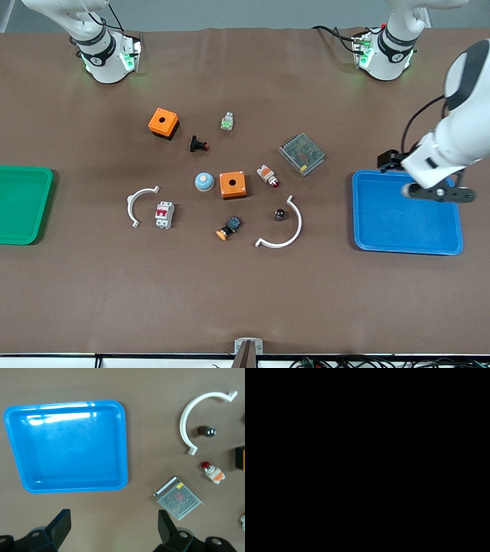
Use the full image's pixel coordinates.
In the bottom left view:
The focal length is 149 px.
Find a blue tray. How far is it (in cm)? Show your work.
Location: (124, 444)
Opposite edges: (12, 451), (126, 444)
Apparent span = sqrt((126 - 12)^2 + (451 - 444)^2) = 114 px
Actual span: about 33.7 cm
Distance from the camera = focal length * actual span / apparent span = 149 * 33.7 / 114 = 44.0 cm
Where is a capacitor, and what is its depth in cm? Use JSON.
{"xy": [206, 431], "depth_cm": 40.1}
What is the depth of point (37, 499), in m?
0.51
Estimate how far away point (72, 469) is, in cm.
48.0
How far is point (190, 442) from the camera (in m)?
0.43
